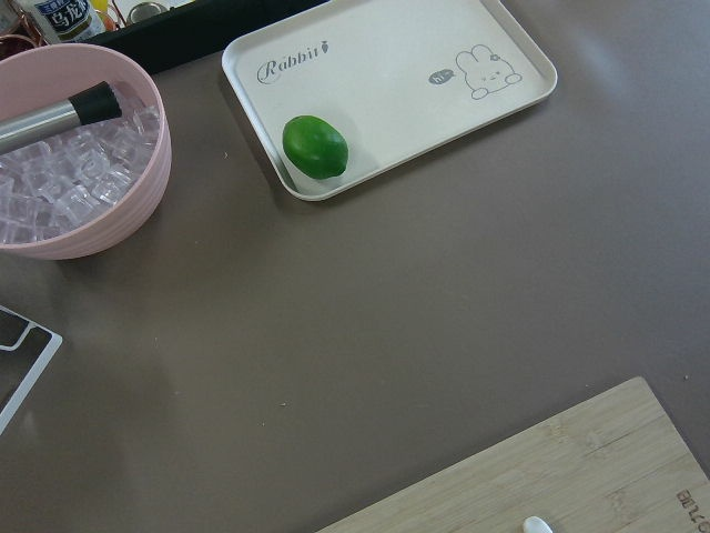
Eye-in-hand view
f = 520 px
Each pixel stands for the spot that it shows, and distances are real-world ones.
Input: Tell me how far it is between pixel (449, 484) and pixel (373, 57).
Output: About 43.1 centimetres.
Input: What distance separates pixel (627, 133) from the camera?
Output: Pixel (627, 133) sits about 51.6 centimetres away.
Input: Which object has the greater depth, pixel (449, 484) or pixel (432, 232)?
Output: Probably pixel (432, 232).
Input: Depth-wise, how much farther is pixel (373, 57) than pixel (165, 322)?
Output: It's 10.3 centimetres farther away.
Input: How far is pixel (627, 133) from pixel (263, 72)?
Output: The distance is about 38.1 centimetres.
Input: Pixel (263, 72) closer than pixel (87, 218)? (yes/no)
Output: No
